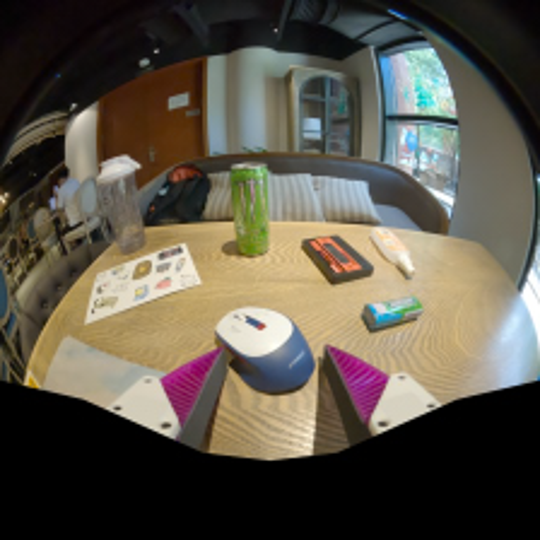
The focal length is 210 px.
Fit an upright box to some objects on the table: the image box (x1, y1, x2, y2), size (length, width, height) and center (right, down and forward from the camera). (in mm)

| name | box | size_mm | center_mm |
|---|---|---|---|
| blue and white computer mouse | [217, 306, 316, 393] | [92, 60, 43] | [-6, 76, 186] |

